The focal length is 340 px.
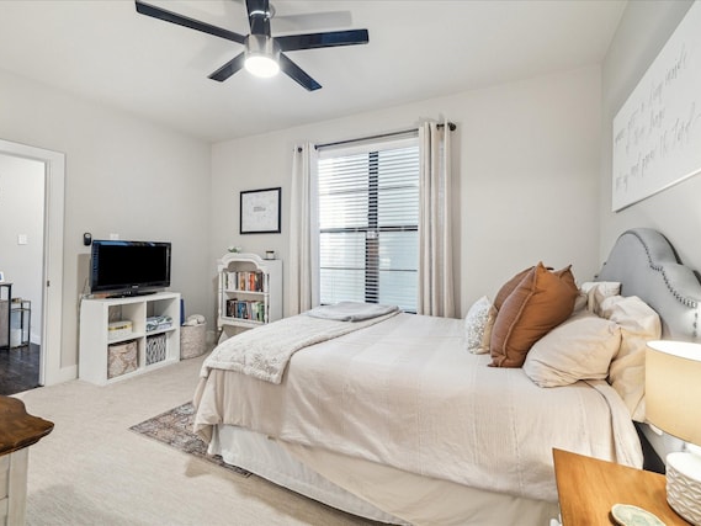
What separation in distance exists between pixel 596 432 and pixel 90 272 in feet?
13.1

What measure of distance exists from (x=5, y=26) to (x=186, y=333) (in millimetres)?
2929

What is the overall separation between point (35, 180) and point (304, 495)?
5.40 meters

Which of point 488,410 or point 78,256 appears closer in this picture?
point 488,410

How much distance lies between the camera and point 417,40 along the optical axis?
2.41 meters

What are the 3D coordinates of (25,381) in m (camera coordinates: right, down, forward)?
(-3.06, 1.11, 3.24)

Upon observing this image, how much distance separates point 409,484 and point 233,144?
432 cm

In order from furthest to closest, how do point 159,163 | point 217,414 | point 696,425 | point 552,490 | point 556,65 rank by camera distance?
point 159,163 → point 556,65 → point 217,414 → point 552,490 → point 696,425

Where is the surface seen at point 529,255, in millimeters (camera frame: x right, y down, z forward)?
(1540, -63, 2975)

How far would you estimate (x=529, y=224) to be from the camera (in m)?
2.97

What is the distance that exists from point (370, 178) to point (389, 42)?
143 centimetres

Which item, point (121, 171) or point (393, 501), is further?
point (121, 171)

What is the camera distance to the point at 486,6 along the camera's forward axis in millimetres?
2091

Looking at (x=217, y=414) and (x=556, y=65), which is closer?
(x=217, y=414)

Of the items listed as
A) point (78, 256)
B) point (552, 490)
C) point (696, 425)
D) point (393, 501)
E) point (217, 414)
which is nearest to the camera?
point (696, 425)

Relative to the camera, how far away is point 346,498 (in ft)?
5.28

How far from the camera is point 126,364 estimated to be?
3366 mm

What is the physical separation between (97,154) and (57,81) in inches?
26.4

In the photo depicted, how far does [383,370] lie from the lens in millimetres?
1579

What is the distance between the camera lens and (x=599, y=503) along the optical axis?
88 cm

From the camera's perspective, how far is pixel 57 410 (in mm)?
2627

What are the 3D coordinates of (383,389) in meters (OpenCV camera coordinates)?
(0.15, 0.56, 1.52)

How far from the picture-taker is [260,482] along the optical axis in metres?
1.84
